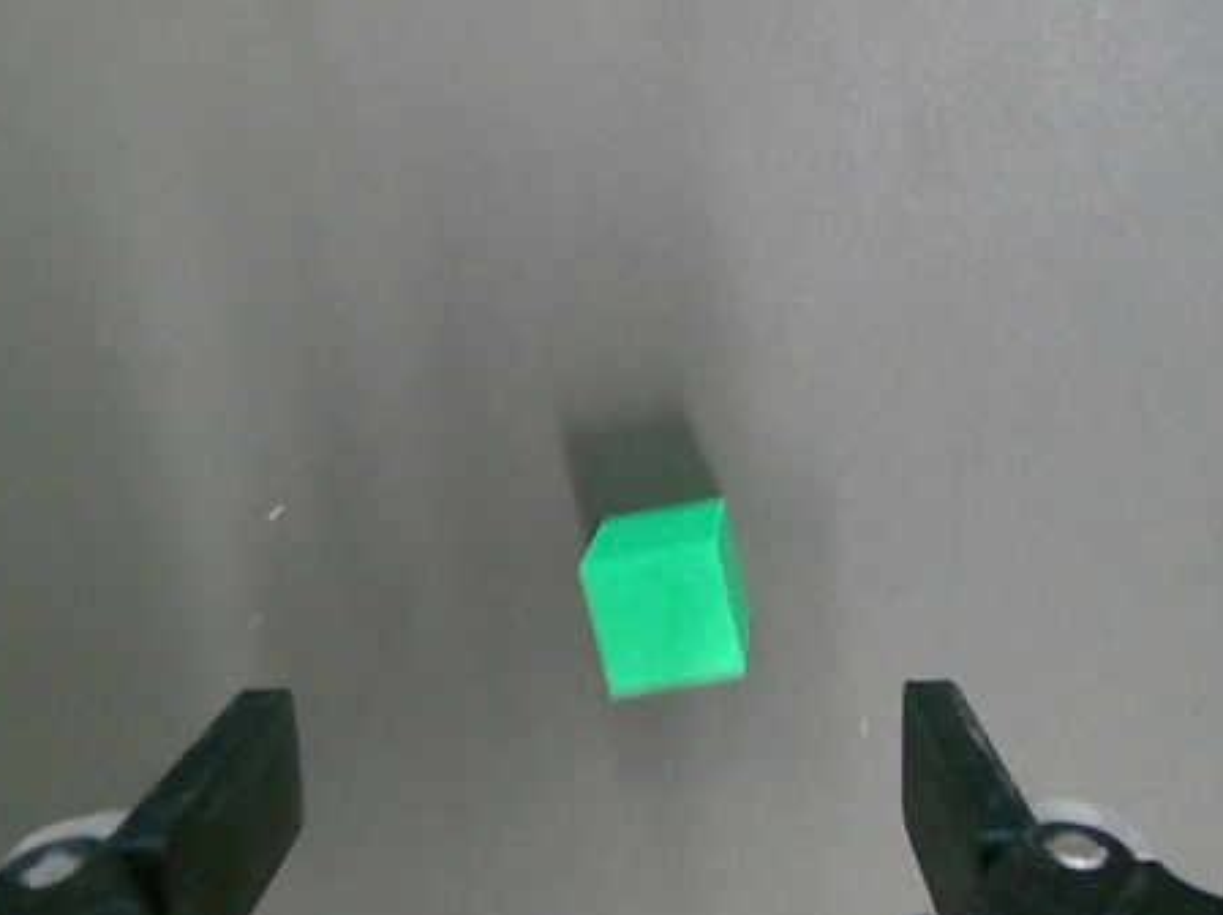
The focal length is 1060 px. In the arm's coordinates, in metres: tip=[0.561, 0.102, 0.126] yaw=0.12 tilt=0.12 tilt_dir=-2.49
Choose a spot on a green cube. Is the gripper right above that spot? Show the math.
Green cube: at (663, 600)
Where the gripper would land: (667, 555)
Error right in the image ≈ -0.001 m
Error up in the image ≈ -0.011 m
Image right, in the arm's axes = (cos(yaw), sin(yaw)) = (cos(0.12), sin(0.12)) = (0.993, 0.120)
Image up, in the arm's axes = (-sin(yaw), cos(yaw)) = (-0.120, 0.993)
Move = error right × image right + error up × image up = -0.001 × (0.993, 0.120) + (-0.011) × (-0.120, 0.993) = (0.000, -0.011) m
Target = tip + move = (0.561, 0.102) + (0.000, -0.011) = (0.561, 0.091) m
Distance to move = √(0.000² + (-0.011)²) = 0.011 m
Lined up (within 0.02 m)? 0.011 < 0.02, so yes
